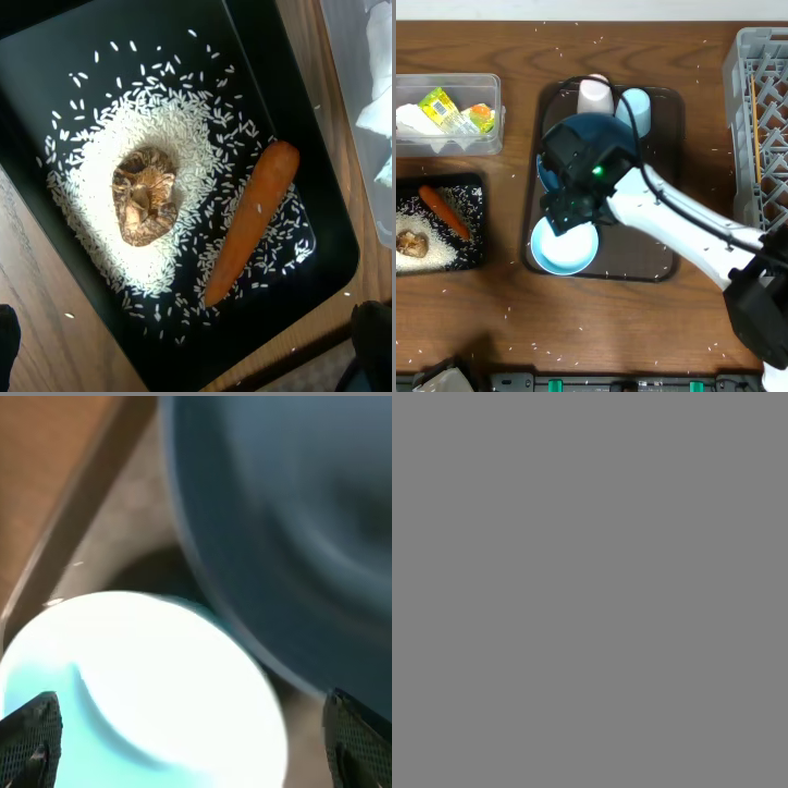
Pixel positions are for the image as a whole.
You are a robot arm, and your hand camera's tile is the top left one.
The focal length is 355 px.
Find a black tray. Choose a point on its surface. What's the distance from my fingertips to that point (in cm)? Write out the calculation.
Where the fingertips would meet: pixel (182, 322), depth ≈ 9.5 cm
Black tray: pixel (22, 65), depth ≈ 21.3 cm
Forward = object depth − fingertip depth = 21.3 − 9.5 = 11.8 cm
Right of the fingertips ≈ -9.8 cm
Down from the fingertips ≈ -11.3 cm
Distance = √(forward² + right² + down²) = √(11.8² + (-9.8)² + (-11.3)²) = 19.1 cm
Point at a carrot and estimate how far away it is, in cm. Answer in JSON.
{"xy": [247, 222], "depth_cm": 25.6}
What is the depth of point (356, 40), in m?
0.259
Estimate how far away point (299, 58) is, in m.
0.271
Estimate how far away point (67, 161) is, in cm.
23.0
